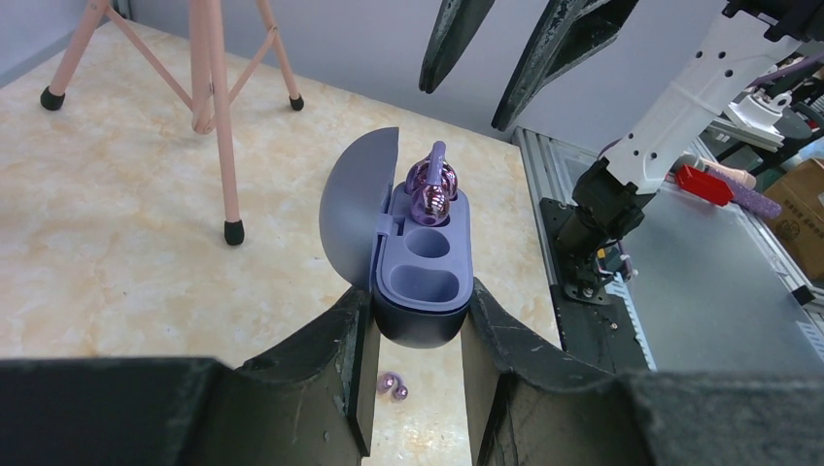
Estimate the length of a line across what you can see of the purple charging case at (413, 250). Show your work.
True span ~ 6.1 cm
Edges: (341, 154), (464, 318)
Span in the image = sqrt((464 - 341)**2 + (318 - 154)**2) = 205 px
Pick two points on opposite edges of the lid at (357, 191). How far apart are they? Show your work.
True span ~ 4.6 cm
Edges: (349, 281), (363, 136)
Span in the image = sqrt((363 - 349)**2 + (281 - 136)**2) = 146 px
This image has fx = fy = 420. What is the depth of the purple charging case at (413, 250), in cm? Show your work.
Depth = focal length * true span / span in the image = 420 * 6.1 / 205 = 12.5 cm
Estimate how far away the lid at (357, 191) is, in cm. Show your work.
Depth = focal length * true span / span in the image = 420 * 4.6 / 146 = 13.2 cm
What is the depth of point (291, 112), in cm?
63.7
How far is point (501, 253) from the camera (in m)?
0.577
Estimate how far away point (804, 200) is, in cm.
241.7
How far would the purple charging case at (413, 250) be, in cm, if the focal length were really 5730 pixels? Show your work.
Depth = focal length * true span / span in the image = 5730 * 6.1 / 205 = 170.5 cm
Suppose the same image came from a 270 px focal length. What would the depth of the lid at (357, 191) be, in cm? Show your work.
Depth = focal length * true span / span in the image = 270 * 4.6 / 146 = 8.5 cm
